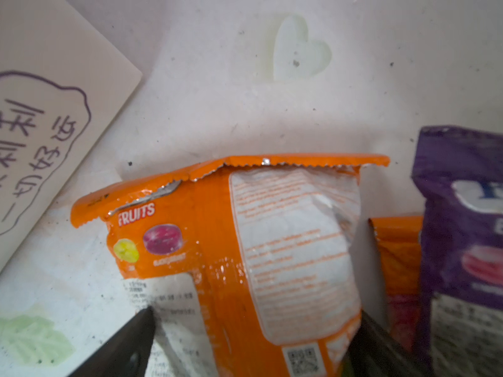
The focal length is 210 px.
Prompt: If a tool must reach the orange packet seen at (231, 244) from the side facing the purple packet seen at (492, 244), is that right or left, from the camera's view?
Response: right

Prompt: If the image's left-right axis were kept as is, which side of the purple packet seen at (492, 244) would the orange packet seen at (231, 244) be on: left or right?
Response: left

